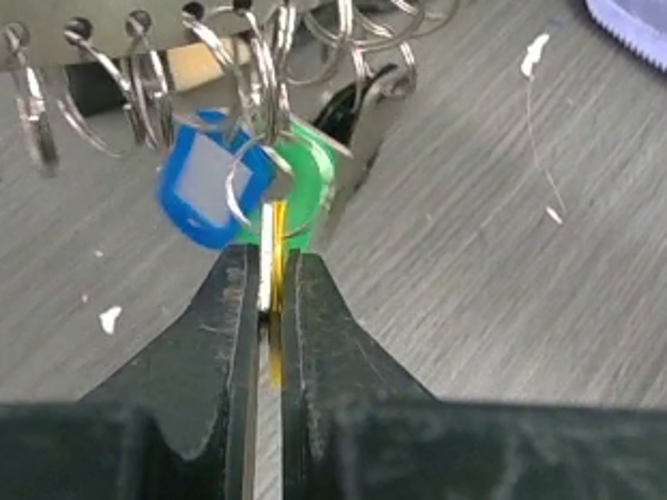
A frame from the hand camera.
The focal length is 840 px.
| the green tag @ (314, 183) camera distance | 16.7 centimetres |
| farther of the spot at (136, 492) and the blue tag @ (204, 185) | the blue tag @ (204, 185) |
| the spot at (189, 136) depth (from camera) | 15.5 centimetres |
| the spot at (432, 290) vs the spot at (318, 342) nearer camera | the spot at (318, 342) |
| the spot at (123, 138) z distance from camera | 34.1 centimetres |
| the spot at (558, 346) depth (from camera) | 32.8 centimetres |
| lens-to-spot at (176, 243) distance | 32.2 centimetres |
